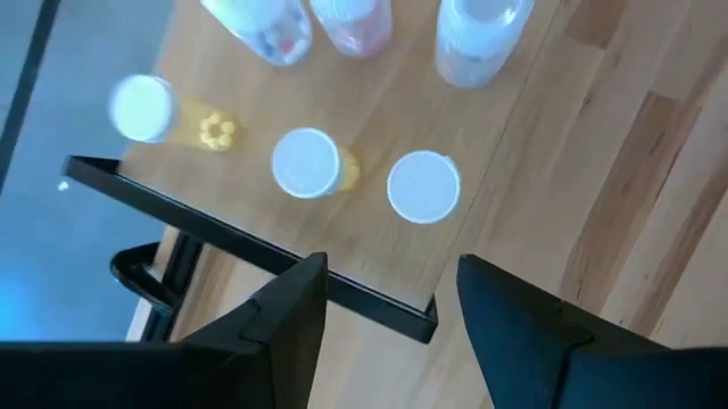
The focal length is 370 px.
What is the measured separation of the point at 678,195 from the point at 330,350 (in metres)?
0.336

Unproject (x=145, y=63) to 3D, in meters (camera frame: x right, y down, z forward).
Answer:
(-0.771, -0.504, 1.269)

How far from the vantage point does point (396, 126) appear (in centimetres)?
19.4

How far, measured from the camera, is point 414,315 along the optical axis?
0.540ft

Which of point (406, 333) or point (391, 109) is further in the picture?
point (391, 109)

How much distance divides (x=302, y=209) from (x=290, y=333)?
5.52 inches

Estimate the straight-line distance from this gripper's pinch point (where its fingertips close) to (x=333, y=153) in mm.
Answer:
53

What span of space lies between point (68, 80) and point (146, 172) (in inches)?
59.64

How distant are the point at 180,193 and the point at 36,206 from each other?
1597 millimetres

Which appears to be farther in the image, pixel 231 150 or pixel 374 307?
pixel 231 150

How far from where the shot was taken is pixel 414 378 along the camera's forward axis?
347 mm

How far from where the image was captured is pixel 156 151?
0.706 feet

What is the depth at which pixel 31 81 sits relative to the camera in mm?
1338

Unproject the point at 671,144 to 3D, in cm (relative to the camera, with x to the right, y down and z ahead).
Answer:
(25.5, -5.3, 30.5)

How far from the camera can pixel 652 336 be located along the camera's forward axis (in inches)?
12.38

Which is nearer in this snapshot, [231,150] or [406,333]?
[406,333]

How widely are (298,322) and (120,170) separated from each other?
0.203 metres

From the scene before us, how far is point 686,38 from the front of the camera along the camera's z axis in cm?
30.0

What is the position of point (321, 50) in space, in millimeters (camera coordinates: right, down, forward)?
(-24, -85, 198)

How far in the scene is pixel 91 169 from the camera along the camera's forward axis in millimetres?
184

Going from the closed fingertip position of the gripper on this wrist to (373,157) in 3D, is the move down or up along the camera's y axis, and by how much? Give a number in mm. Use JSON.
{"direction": "up", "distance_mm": 46}

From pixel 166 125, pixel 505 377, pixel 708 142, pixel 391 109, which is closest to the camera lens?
pixel 505 377

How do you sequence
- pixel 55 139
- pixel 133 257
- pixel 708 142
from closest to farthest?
pixel 708 142, pixel 133 257, pixel 55 139

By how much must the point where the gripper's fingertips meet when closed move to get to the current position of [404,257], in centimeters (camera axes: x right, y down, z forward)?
(1.0, 0.7, 8.7)

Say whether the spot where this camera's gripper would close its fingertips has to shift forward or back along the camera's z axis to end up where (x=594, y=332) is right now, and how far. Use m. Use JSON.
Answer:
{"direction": "back", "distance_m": 0.047}

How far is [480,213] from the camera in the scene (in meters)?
0.330

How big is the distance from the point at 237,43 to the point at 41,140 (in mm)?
1604
